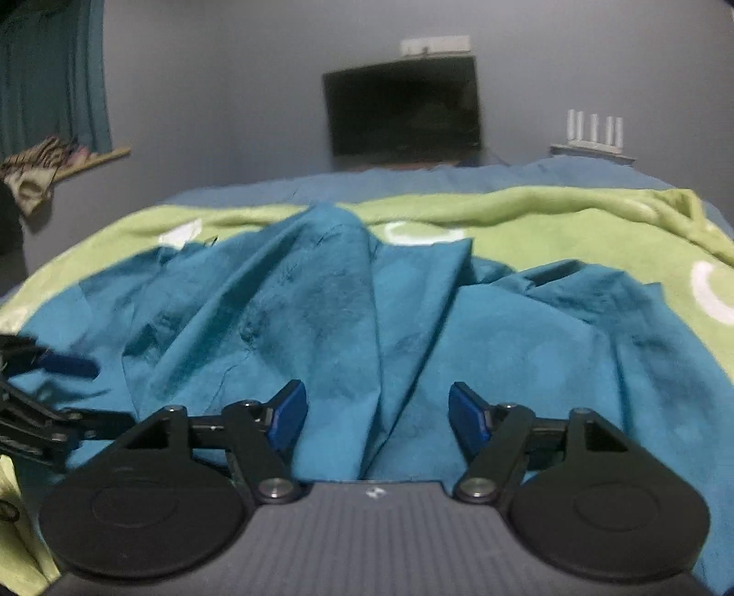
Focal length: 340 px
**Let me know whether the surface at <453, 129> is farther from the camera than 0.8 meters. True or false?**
True

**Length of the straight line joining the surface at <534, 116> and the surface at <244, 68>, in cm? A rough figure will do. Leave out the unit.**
181

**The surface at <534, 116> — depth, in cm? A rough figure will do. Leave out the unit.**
133

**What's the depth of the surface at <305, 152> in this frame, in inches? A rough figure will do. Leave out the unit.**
74

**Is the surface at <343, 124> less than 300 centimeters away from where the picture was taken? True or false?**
True

